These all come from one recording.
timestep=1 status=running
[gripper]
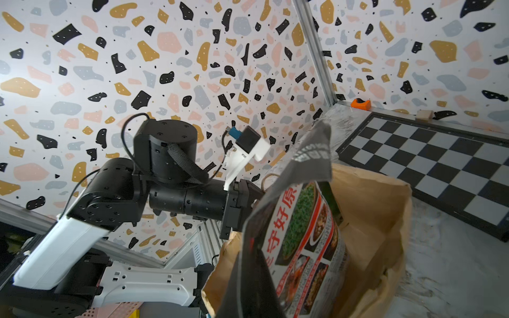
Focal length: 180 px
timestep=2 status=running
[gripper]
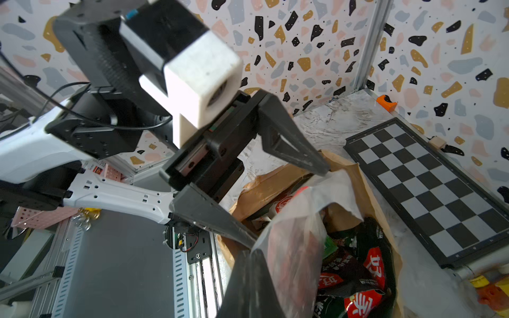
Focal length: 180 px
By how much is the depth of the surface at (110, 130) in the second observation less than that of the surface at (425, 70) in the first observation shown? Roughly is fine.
29 cm.
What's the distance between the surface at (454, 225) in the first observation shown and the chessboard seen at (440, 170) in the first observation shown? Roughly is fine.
Approx. 11 cm.
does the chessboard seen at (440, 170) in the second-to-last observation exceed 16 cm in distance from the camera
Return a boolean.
True
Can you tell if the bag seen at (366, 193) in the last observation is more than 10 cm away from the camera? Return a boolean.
True
